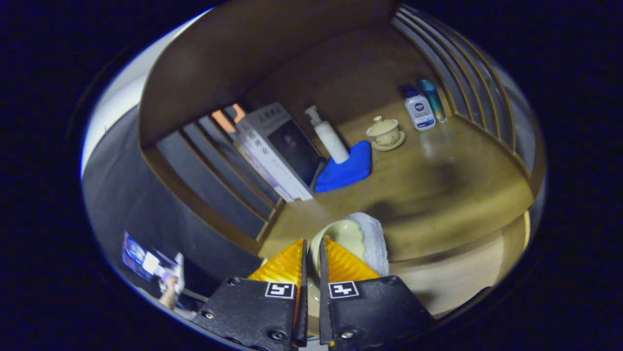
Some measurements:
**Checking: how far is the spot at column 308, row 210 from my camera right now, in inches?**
~13.3 inches

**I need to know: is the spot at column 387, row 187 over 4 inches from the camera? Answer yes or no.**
Yes

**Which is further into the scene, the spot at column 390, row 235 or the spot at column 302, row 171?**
The spot at column 302, row 171

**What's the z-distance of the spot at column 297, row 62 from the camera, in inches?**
~11.2 inches

